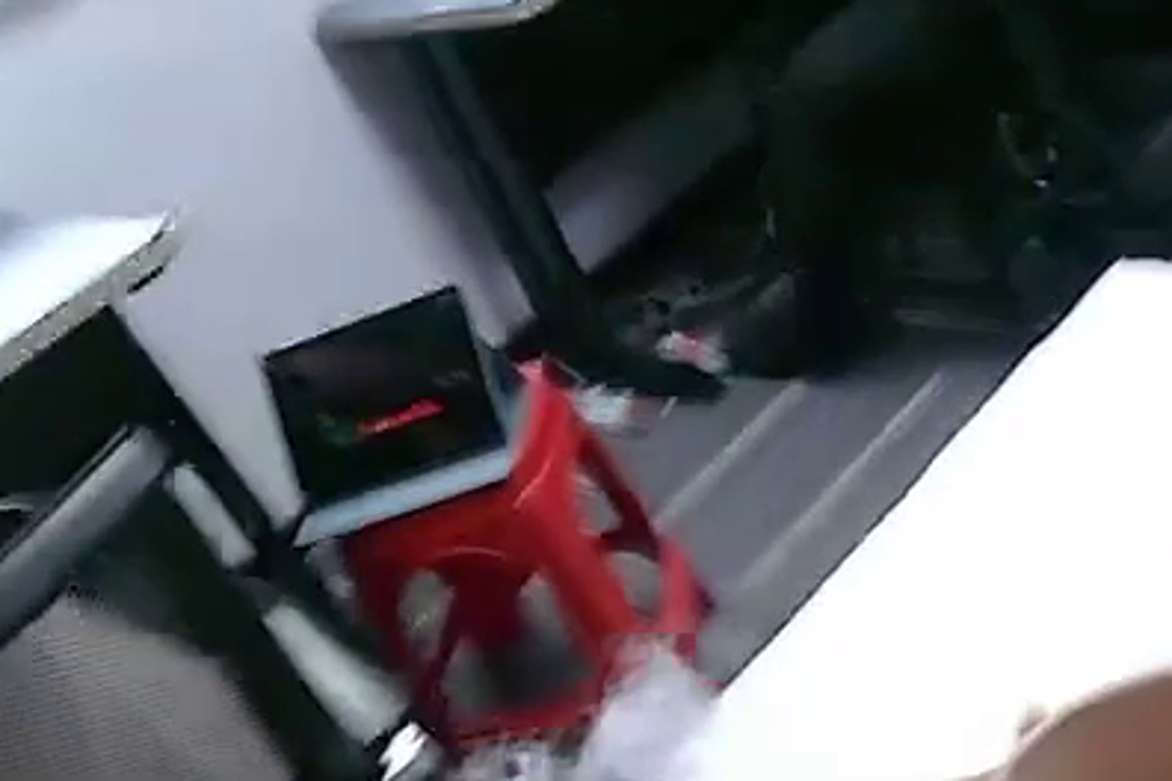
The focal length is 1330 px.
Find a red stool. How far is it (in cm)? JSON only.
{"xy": [519, 531], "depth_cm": 134.2}
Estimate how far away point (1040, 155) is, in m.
1.80
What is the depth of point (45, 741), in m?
0.58
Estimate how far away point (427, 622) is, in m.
1.66
